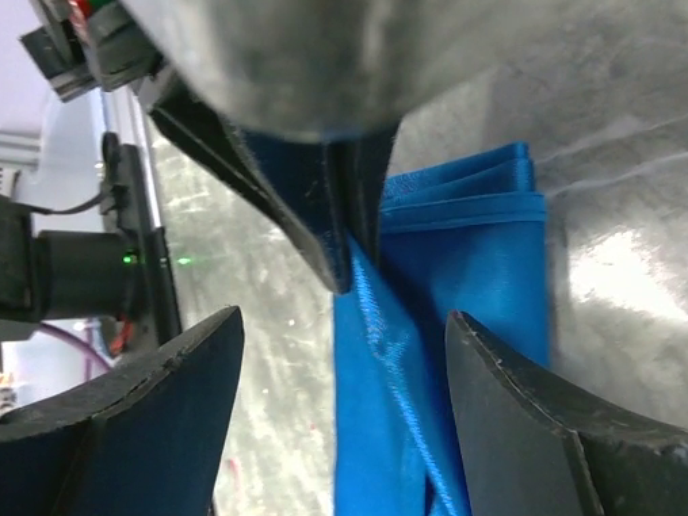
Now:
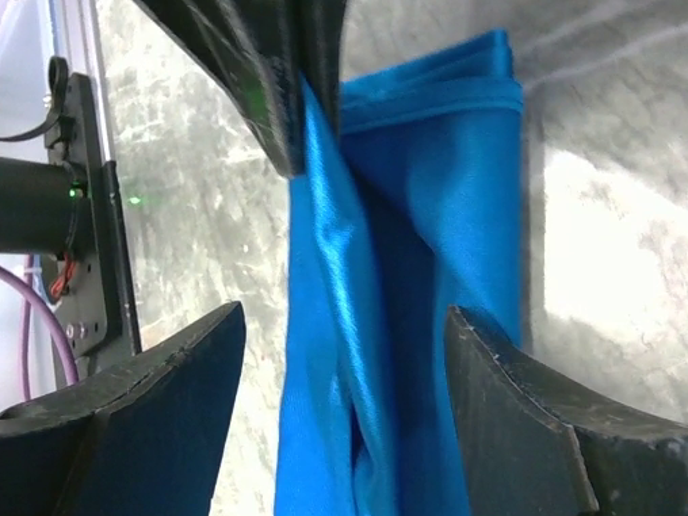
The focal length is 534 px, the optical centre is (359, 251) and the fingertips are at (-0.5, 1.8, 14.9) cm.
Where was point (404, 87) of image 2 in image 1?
[435, 193]
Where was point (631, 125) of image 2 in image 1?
[650, 238]
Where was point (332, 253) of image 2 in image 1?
[388, 361]
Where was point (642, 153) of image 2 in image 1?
[661, 266]
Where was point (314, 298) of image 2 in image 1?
[367, 385]
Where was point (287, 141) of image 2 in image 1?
[335, 276]
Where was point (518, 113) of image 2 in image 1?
[541, 222]
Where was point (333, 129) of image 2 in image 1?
[375, 261]
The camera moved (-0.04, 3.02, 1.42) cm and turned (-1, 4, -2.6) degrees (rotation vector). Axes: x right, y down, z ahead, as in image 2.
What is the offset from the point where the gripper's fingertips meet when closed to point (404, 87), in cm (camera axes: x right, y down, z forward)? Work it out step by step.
In image 1: (435, 193)
Lens distortion: small
With the camera's turn undone = (435, 193) rotated by (1, -4, 2.6) degrees = (400, 187)
Parallax in y = 187 - 87 = 100 px
Pixels from centre = 187 - 251 = -64 px
Depth = (focal length * move down - pixels from centre * move ahead) / parallax = (534 * 3.02 - (-64) * 1.42) / 100 = (1612.68 - (-90.88)) / 100 = 1703.56 / 100 = 17.0 cm
Right of the camera = (x - centre x) * depth / focal length = (404 - 359) * 17.0 / 534 = 1.4 cm
Down from the camera = (y - centre y) * depth / focal length = (87 - 251) * 17.0 / 534 = -5.2 cm
From the fingertips = (right, down, depth) - fingertips = (1.4, -5.2, 17.0) - (-0.5, 1.8, 14.9) = (1.9, -7.0, 2.1) cm
Between the fingers? no
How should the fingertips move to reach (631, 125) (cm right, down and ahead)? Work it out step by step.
In image 1: (650, 238)
Lens distortion: small
With the camera's turn undone = (650, 238) rotated by (1, -4, 2.6) degrees = (604, 241)
Parallax in y = 241 - 125 = 116 px
Pixels from centre = 241 - 251 = -10 px
Depth = (focal length * move down - pixels from centre * move ahead) / parallax = (534 * 3.02 - (-10) * 1.42) / 116 = (1612.68 - (-14.2)) / 116 = 1626.88 / 116 = 14.0 cm
Right of the camera = (x - centre x) * depth / focal length = (631 - 359) * 14.0 / 534 = 7.1 cm
Down from the camera = (y - centre y) * depth / focal length = (125 - 251) * 14.0 / 534 = -3.3 cm
From the fingertips = (right, down, depth) - fingertips = (7.1, -3.3, 14.0) - (-0.5, 1.8, 14.9) = (7.6, -5.1, -0.9) cm
Between the fingers? no
